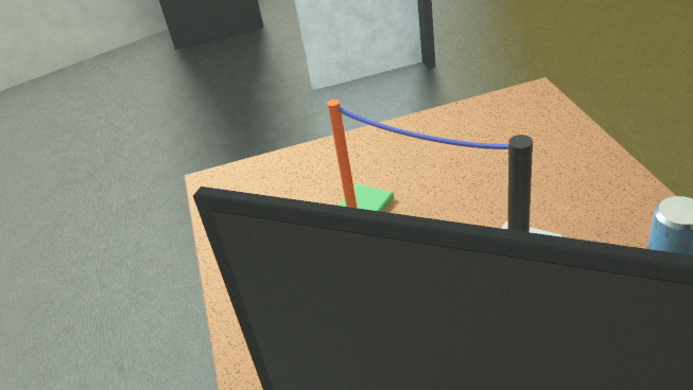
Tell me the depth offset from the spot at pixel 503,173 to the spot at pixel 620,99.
Around 1418mm.
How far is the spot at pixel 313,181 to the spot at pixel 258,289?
Around 690mm.
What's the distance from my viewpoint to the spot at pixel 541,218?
Around 926mm.
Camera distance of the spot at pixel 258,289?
Around 378mm.
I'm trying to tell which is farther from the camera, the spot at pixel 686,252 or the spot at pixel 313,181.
The spot at pixel 313,181.
